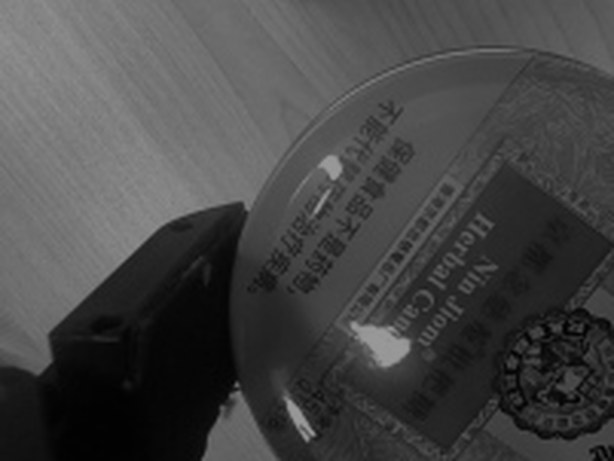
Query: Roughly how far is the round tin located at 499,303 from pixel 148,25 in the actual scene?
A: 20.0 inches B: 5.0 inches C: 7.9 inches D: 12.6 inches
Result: C: 7.9 inches
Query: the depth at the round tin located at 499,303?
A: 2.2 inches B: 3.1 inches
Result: B: 3.1 inches
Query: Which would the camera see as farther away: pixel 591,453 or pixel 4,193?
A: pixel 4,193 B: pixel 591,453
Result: A: pixel 4,193
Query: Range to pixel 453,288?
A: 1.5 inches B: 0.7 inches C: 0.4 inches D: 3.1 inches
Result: D: 3.1 inches
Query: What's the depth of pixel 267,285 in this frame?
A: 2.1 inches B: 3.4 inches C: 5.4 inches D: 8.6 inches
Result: B: 3.4 inches
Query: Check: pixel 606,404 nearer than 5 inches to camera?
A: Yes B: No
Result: A: Yes
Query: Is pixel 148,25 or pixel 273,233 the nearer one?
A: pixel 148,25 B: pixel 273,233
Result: B: pixel 273,233
